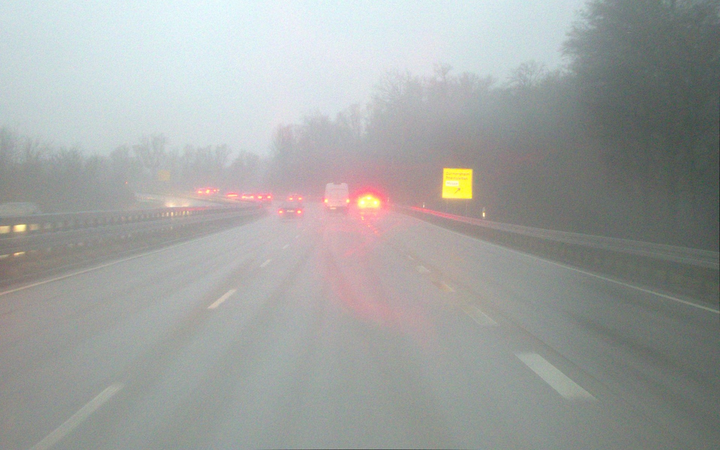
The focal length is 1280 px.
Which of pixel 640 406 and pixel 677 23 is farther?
pixel 677 23

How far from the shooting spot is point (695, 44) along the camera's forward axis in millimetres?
36856

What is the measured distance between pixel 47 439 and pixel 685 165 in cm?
3165

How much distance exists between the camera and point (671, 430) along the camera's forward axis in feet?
28.6

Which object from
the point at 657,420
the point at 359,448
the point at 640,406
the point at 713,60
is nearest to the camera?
the point at 359,448

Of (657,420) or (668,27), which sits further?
(668,27)

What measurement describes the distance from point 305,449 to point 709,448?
2.55 m

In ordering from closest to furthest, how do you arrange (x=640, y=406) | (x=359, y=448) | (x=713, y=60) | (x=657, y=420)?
1. (x=359, y=448)
2. (x=657, y=420)
3. (x=640, y=406)
4. (x=713, y=60)

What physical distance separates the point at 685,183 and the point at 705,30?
6.36 metres

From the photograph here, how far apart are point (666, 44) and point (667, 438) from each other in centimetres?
3092

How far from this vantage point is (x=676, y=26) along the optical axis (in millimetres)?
37471

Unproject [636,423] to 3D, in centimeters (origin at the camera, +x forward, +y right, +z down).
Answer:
(914, 198, 143)

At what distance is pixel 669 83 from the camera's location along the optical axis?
37.4 m

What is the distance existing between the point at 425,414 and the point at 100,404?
2461mm

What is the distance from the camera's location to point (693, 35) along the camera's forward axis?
37066 mm

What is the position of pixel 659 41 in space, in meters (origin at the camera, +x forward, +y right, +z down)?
(38.07, 8.93, -5.28)

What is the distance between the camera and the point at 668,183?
41.5 meters

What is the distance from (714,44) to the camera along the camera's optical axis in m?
30.4

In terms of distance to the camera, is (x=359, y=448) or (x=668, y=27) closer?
(x=359, y=448)

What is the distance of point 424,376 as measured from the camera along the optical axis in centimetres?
1151

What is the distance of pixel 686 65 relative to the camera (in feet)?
122

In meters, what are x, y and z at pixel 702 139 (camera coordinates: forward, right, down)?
(37.45, 10.05, -2.35)

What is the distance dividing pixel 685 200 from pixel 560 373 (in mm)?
31371
